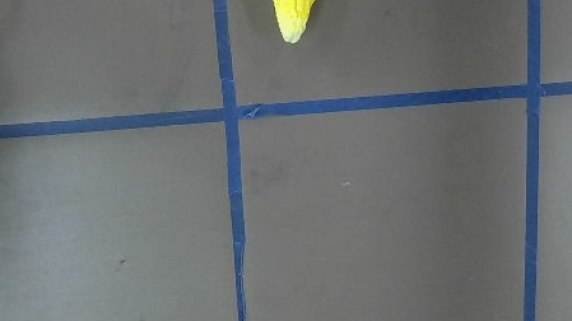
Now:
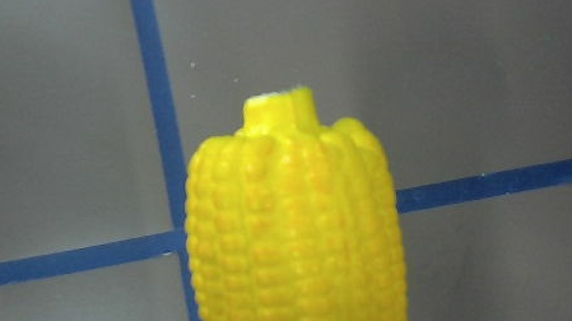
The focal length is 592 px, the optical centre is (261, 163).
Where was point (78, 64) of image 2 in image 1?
out of view
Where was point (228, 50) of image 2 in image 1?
out of view
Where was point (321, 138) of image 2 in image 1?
out of view
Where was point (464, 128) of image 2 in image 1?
out of view
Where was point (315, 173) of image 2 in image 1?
out of view
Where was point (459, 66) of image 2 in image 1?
out of view
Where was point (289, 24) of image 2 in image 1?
out of view
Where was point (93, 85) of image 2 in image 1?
out of view
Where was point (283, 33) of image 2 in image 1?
out of view
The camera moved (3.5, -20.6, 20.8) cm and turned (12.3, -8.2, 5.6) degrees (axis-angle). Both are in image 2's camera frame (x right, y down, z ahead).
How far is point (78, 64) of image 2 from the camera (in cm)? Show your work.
Match in image 1: out of view, so can't triangulate
Estimated depth ≈ 25.3 cm
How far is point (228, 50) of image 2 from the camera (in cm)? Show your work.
Match in image 1: out of view, so can't triangulate
Estimated depth ≈ 24.9 cm
